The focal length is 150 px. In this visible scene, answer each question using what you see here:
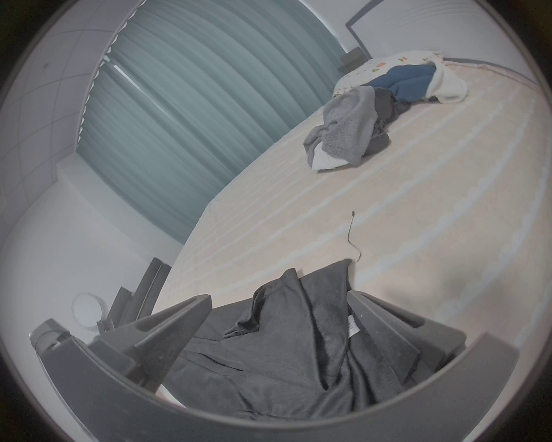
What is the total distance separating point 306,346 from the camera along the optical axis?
5.28 inches

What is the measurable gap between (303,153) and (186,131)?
4.814 feet

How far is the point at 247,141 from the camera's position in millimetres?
1393

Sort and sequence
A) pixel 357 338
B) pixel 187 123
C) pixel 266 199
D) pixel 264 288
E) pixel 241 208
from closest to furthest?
pixel 357 338
pixel 264 288
pixel 266 199
pixel 241 208
pixel 187 123

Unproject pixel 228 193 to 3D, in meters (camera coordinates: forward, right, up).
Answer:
(1.050, -0.341, 0.200)

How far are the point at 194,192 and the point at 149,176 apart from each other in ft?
2.221

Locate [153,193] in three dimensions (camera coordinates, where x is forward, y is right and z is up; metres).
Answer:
(1.722, -1.716, 0.382)

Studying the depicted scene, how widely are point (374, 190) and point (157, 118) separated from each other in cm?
199.8

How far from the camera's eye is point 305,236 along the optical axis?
254 millimetres

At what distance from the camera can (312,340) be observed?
13.4cm

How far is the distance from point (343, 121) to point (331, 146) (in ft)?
0.180

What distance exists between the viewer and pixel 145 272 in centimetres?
167.5

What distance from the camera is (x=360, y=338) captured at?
107mm

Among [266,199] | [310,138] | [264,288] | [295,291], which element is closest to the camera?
[295,291]

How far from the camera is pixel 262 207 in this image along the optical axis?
459 millimetres

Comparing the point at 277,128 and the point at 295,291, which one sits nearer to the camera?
the point at 295,291

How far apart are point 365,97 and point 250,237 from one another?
0.421 meters

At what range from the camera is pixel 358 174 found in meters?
0.253

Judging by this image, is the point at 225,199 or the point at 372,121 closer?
the point at 372,121

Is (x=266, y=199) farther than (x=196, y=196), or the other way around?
(x=196, y=196)

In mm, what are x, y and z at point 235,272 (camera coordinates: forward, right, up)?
(334, -95, -121)

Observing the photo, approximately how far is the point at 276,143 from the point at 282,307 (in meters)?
1.138

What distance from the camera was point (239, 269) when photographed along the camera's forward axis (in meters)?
0.327
